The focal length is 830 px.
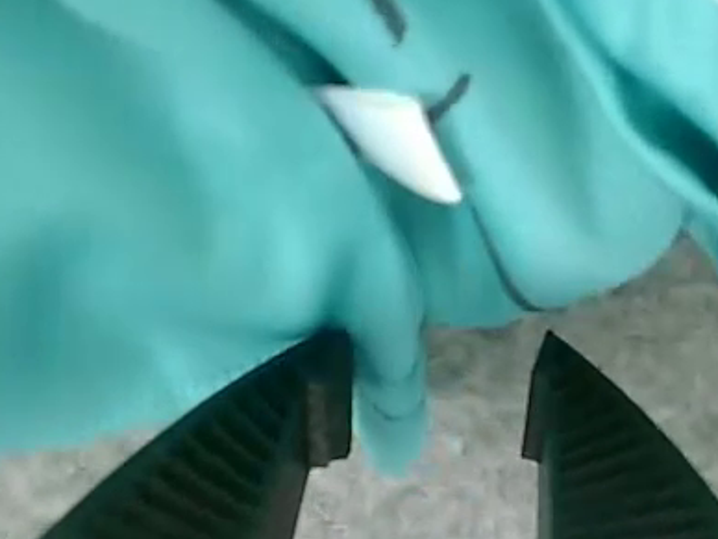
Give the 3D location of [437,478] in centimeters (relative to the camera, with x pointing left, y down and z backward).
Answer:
(-1.4, 3.8, -15.3)

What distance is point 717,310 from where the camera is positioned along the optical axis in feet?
0.419

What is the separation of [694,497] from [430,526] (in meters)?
0.073

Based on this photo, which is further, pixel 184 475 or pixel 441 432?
pixel 441 432

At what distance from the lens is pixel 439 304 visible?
0.114m

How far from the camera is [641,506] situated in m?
0.093

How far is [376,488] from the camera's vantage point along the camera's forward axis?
0.155m

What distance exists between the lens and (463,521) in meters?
0.158

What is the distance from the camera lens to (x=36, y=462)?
159 mm

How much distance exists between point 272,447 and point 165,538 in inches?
0.72

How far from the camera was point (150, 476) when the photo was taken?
100mm

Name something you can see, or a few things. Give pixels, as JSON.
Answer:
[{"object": "teal shirt", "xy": [76, 149]}, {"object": "white tag", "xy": [395, 137]}]

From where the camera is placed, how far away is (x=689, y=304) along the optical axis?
0.128 meters

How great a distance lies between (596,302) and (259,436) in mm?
56

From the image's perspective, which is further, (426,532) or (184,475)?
(426,532)

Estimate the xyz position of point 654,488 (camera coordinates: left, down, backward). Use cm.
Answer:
(-3.4, 2.5, -9.6)
